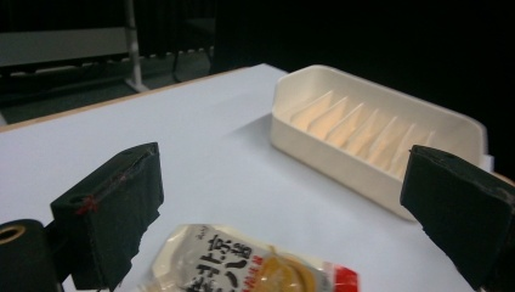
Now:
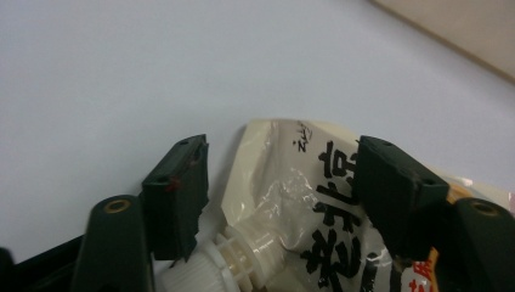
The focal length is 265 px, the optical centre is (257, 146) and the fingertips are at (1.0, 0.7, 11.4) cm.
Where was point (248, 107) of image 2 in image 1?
[178, 218]
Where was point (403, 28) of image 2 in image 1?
[293, 163]
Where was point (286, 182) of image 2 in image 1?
[187, 256]
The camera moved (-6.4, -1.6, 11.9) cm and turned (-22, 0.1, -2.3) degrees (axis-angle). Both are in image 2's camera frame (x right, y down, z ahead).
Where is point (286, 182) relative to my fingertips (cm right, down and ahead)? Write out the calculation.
Same point in image 1: (187, 256)
Lens distortion: small
Without the rotation = (187, 256) rotated by (22, -0.1, 2.3) degrees = (190, 146)
Disparity in x = 190 - 286 = -96 px
Pixels from centre = 190 - 257 = -67 px
Depth = (focal length * move right - pixels from centre * move ahead) / disparity = (265 * (-6.4) - (-67) * 11.9) / (-96) = (-1696 - (-797.3)) / (-96) = -898.7 / (-96) = 9.4 cm
Right of the camera = (x - centre x) * depth / focal length = (286 - 257) * 9.4 / 265 = 1.0 cm
Down from the camera = (y - centre y) * depth / focal length = (182 - 146) * 9.4 / 265 = 1.3 cm
Offset = (right, down, depth) - fingertips = (1.0, 1.3, 9.4) - (1.0, 0.7, 11.4) = (0.0, 0.6, -2.0) cm
Between the fingers? yes
